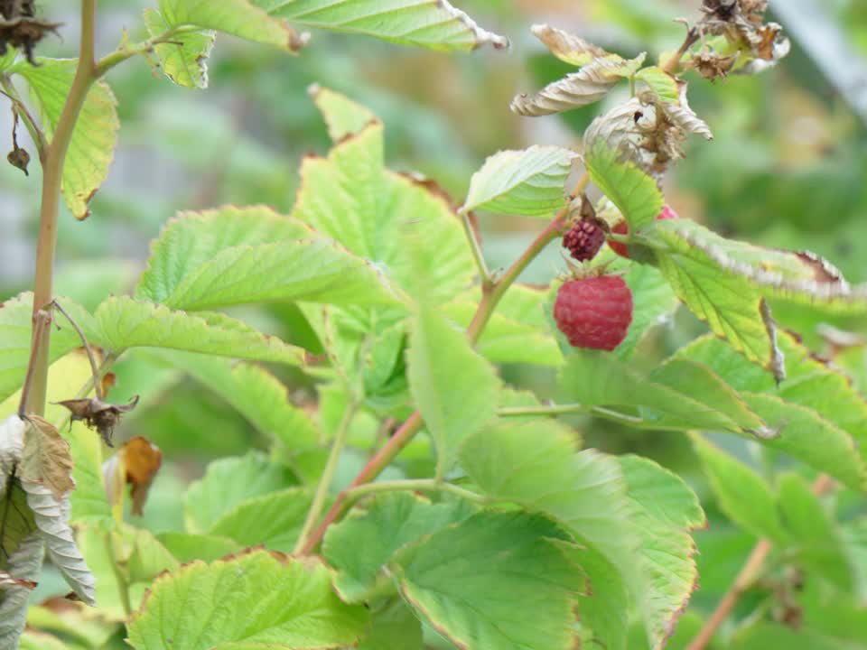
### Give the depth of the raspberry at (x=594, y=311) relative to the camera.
0.423 m

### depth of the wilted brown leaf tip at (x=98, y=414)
0.394 m

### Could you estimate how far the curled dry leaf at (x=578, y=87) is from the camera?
0.405 m

